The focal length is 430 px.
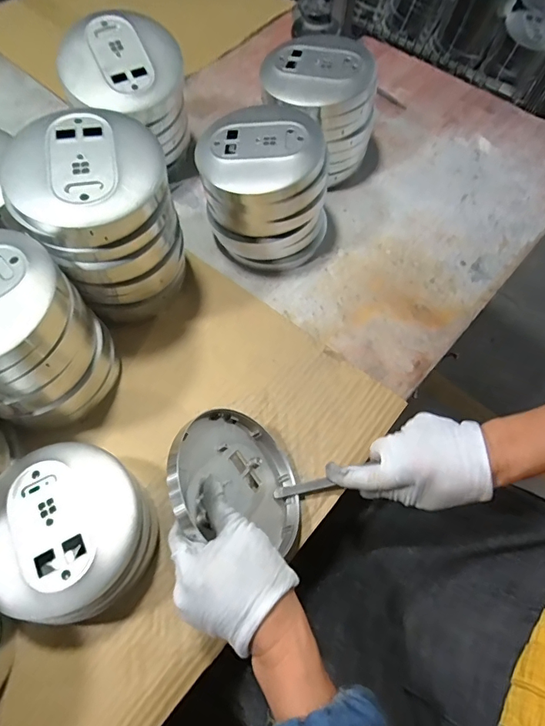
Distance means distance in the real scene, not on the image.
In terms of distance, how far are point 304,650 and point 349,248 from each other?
43.8cm

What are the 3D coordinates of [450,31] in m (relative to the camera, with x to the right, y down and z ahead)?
(0.422, -0.787, 1.058)

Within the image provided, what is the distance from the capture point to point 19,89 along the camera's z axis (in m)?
0.691

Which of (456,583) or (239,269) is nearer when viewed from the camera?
(456,583)

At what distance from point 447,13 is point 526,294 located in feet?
2.552

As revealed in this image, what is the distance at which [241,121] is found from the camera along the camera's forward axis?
476 millimetres

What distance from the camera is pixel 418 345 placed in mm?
494

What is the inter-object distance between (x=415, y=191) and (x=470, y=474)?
0.396m

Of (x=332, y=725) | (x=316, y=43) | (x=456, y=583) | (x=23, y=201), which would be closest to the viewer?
(x=332, y=725)

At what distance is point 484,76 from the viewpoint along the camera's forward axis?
3.486 feet

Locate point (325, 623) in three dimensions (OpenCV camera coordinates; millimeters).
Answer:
(51, 254, 417)

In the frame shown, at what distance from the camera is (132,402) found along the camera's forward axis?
45.7 centimetres

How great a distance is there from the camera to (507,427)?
0.367 m

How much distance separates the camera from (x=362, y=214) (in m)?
0.580

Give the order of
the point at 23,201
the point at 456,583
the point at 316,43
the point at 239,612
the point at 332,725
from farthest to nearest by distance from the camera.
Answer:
1. the point at 316,43
2. the point at 456,583
3. the point at 23,201
4. the point at 239,612
5. the point at 332,725

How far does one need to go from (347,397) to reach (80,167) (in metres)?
0.328

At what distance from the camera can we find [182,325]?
0.501 m

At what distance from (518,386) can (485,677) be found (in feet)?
3.155

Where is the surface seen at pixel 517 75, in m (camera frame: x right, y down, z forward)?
(0.587, -0.688, 1.069)

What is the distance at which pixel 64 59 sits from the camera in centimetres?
47.5

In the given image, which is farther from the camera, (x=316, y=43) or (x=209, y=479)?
(x=316, y=43)

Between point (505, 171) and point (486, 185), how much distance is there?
5.4cm

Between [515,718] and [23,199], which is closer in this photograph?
[515,718]
